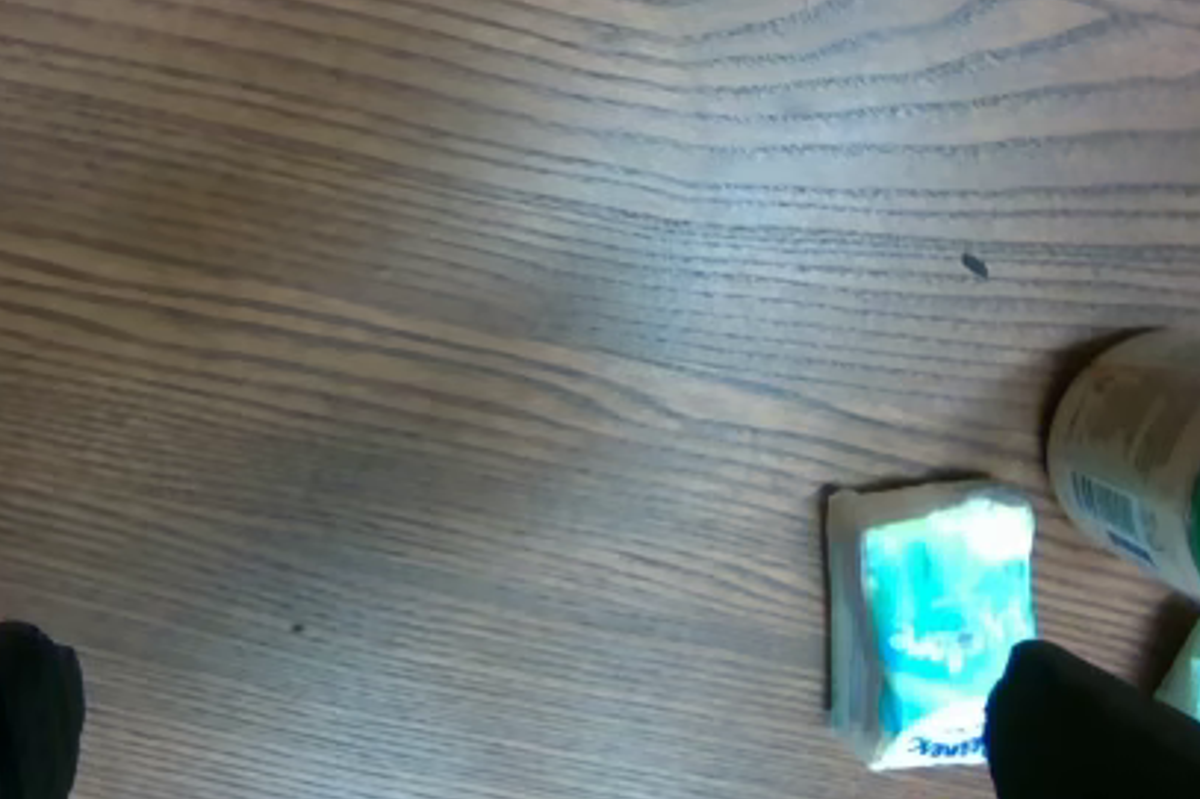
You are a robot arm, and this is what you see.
What's the minimum gripper opening that fits around the snack packet near (927, 543)?
Around 52 millimeters
real length of the snack packet near (927, 543)?
Around 75 millimeters
At what distance from the camera does the snack packet near (927, 543) appear?
Around 249 millimeters
